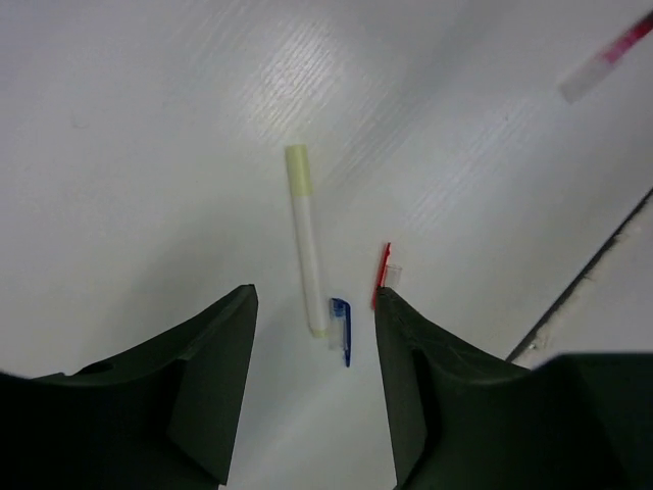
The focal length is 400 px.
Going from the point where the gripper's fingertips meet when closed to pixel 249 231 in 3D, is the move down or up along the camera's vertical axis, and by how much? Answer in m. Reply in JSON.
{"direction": "up", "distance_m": 0.027}

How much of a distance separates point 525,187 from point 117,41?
0.884 ft

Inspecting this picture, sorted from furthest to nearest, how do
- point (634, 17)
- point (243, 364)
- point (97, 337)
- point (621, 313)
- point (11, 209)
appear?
1. point (621, 313)
2. point (634, 17)
3. point (97, 337)
4. point (11, 209)
5. point (243, 364)

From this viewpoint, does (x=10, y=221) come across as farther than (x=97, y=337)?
No

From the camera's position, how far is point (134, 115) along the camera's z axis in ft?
0.73

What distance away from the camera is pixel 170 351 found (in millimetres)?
85

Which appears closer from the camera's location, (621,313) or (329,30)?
(329,30)

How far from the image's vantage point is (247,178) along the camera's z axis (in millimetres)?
242

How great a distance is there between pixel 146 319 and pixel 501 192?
0.812ft

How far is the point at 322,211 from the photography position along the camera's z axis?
0.25m

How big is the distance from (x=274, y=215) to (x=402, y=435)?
6.83 inches

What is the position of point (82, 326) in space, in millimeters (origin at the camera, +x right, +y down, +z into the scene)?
(-150, 49, 239)

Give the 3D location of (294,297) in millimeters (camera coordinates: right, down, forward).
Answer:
(-23, 34, 261)

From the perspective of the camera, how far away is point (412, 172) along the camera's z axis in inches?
10.25

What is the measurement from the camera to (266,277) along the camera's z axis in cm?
25.5

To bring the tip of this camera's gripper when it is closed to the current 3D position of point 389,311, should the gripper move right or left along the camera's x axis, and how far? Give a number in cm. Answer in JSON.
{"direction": "right", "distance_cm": 2.4}

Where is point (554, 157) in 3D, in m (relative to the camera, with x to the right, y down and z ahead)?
(0.157, -0.061, 0.278)

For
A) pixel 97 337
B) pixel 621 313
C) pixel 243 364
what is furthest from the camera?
pixel 621 313

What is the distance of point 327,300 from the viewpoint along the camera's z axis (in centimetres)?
26.6

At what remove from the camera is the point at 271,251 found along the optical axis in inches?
9.95

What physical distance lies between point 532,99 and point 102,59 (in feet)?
0.87

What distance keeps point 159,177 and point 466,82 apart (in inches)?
7.87

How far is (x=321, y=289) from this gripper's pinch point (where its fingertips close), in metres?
0.12

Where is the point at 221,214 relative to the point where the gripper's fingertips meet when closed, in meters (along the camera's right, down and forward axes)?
(-0.059, -0.037, 0.093)

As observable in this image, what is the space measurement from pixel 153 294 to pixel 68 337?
0.183 feet

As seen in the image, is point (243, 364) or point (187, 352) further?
point (243, 364)

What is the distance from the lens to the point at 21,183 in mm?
219
